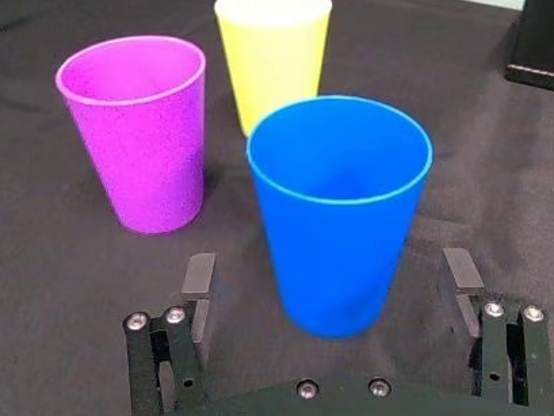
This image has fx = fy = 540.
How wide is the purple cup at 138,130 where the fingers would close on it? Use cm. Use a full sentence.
From the image, the width of the purple cup at 138,130 is estimated at 5 centimeters.
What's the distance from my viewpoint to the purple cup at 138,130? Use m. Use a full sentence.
The range from the camera to the purple cup at 138,130 is 0.22 meters.
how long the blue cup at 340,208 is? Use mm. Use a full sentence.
The maximum extent of the blue cup at 340,208 is roughly 91 millimeters.
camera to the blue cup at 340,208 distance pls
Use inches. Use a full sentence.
The blue cup at 340,208 is at a depth of 6 inches.
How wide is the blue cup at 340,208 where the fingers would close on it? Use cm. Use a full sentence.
The estimated width of the blue cup at 340,208 is 5 centimeters.
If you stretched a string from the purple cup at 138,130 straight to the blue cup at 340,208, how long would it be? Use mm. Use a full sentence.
The real-world distance between the purple cup at 138,130 and the blue cup at 340,208 is approximately 99 millimeters.
